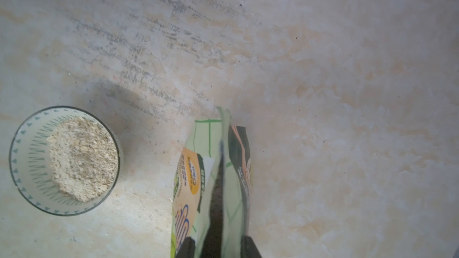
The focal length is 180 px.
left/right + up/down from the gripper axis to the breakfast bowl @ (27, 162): left: 9 in and down: 1 in
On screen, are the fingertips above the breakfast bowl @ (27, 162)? no
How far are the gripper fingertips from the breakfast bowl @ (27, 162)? 10 in
